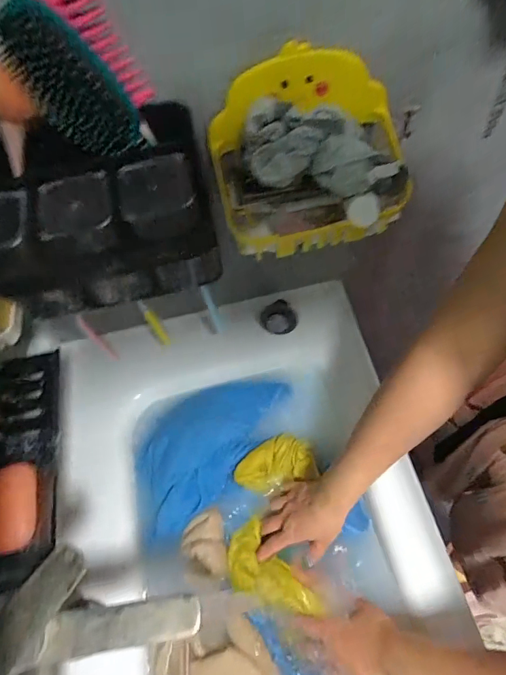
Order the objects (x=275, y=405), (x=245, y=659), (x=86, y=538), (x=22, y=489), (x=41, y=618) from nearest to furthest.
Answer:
(x=41, y=618) → (x=22, y=489) → (x=245, y=659) → (x=86, y=538) → (x=275, y=405)

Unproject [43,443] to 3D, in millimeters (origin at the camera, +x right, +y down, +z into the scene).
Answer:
(-226, 116, 456)

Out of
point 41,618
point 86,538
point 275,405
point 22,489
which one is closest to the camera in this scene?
point 41,618

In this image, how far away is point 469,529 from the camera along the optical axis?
1.981ft

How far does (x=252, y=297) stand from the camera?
679mm

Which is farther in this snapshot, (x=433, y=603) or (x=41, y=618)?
(x=433, y=603)

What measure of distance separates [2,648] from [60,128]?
429mm

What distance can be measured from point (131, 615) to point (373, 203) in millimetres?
444

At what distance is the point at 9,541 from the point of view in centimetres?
39.7

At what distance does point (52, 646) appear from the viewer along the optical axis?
1.179ft

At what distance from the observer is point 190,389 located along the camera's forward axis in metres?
0.649

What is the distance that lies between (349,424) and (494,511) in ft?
0.762

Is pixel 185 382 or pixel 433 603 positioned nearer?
pixel 433 603

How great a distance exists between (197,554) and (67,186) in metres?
0.441

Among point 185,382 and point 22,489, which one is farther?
point 185,382

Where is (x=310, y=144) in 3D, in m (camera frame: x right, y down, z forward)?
(0.056, -0.183, 0.405)

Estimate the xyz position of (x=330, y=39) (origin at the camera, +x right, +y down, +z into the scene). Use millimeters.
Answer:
(72, -274, 397)

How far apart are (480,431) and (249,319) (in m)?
0.371

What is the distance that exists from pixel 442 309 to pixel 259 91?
0.271m

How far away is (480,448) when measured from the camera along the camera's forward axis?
50.6cm

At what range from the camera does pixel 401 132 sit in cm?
47.7

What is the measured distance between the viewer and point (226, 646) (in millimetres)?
472

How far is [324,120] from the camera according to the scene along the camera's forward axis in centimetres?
40.9
